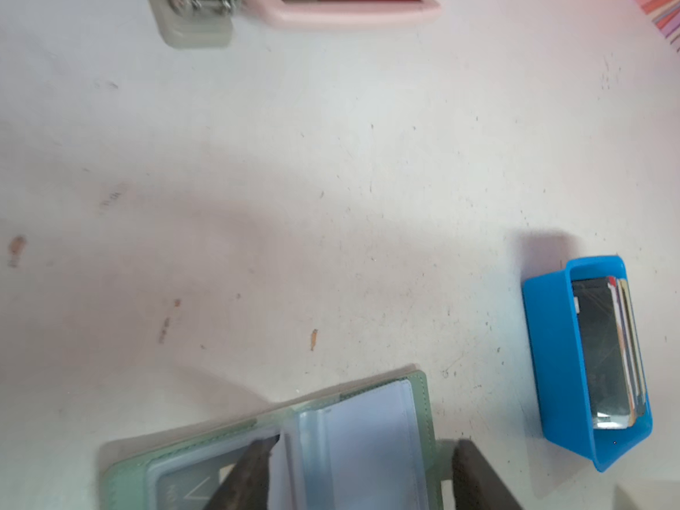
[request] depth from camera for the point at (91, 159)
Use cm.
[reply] 15.9 cm
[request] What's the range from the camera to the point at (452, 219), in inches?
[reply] 10.3 in
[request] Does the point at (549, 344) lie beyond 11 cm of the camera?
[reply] Yes
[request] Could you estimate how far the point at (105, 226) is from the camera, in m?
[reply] 0.159 m
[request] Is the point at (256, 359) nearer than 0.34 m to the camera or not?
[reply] Yes
